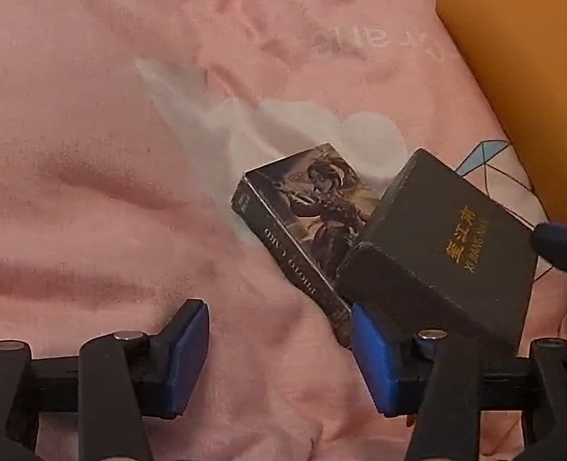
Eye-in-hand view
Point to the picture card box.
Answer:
(308, 206)
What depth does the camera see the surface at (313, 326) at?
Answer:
It's roughly 0.214 meters from the lens.
